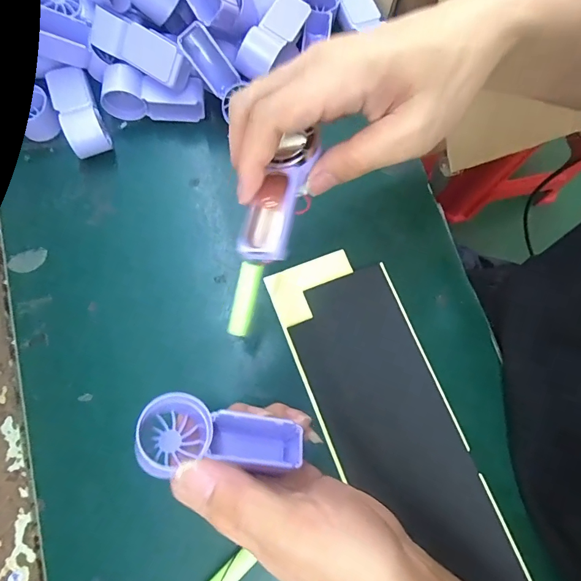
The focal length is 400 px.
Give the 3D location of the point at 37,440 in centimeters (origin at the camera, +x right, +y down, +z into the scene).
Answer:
(-20.4, 12.2, 32.0)

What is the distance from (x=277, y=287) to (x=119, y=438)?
7.07 inches

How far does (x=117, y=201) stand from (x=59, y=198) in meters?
0.053

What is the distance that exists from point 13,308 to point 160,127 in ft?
0.705

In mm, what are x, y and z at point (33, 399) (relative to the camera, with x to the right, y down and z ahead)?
(-212, 90, 326)

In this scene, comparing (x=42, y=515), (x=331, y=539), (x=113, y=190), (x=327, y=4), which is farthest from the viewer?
(x=327, y=4)

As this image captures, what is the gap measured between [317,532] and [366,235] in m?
0.258

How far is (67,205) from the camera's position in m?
0.368

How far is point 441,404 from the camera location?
12.98 inches

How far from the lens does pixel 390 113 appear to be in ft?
0.659

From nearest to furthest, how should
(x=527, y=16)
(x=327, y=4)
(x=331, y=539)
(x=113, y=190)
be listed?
1. (x=331, y=539)
2. (x=527, y=16)
3. (x=113, y=190)
4. (x=327, y=4)

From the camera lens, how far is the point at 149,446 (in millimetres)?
229

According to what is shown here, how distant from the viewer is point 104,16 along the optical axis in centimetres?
34.0

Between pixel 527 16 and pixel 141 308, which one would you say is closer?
pixel 527 16

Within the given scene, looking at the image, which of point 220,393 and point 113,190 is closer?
point 220,393

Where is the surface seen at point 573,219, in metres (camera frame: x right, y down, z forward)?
(0.842, -0.212, 1.176)

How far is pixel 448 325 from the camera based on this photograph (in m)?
0.351

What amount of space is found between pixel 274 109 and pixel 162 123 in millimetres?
250

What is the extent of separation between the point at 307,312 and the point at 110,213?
8.08 inches

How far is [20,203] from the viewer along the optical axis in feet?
1.198

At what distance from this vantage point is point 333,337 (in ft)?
1.122

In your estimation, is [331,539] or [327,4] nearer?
[331,539]

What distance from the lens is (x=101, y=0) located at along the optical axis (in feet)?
1.154
